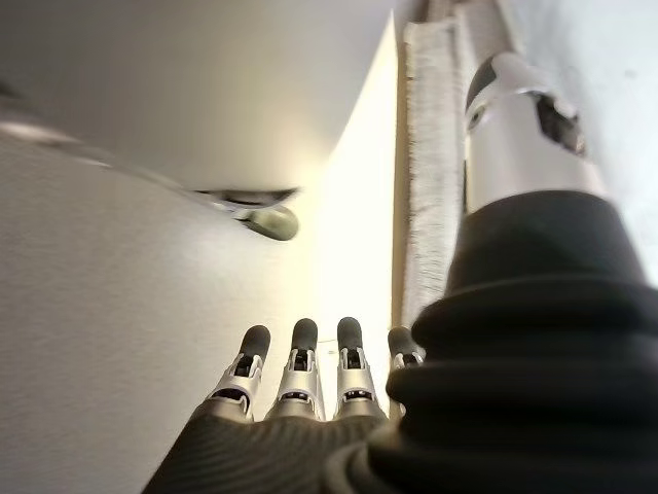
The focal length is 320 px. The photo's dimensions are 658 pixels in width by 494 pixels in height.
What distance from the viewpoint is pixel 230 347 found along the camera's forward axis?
0.573 metres

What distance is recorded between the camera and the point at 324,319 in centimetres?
59.2

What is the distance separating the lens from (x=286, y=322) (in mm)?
582

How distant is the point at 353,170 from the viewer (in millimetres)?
559

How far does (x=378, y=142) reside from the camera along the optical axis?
1.802ft
